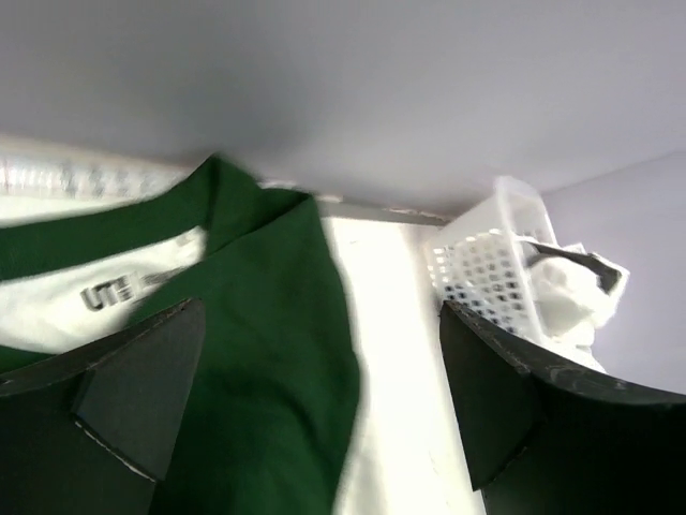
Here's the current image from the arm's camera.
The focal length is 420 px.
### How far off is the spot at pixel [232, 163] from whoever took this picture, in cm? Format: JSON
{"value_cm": 25.4}

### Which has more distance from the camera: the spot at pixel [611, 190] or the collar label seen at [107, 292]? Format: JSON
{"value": "spot at pixel [611, 190]"}

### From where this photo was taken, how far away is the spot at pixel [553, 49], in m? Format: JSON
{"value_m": 0.207}

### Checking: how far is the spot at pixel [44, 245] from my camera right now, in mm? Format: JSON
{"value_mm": 177}

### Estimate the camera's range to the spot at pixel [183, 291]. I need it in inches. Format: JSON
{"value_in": 8.6}

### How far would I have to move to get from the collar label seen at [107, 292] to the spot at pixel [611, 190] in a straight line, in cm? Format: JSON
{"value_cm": 61.0}

